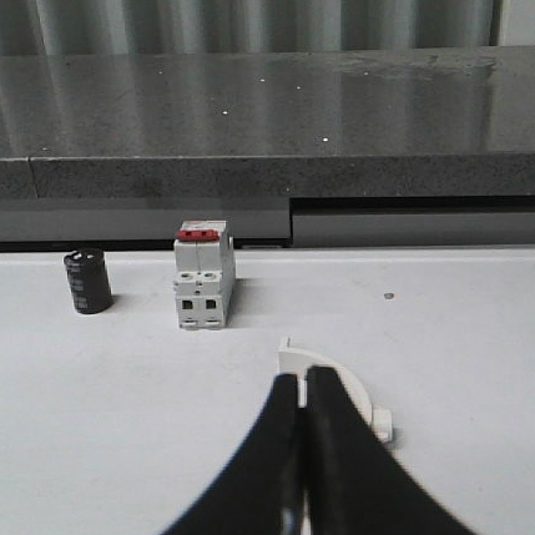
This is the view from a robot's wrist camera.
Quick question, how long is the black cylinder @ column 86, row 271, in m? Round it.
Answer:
approx. 0.05 m
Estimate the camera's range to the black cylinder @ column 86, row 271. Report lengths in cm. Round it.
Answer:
approx. 48 cm
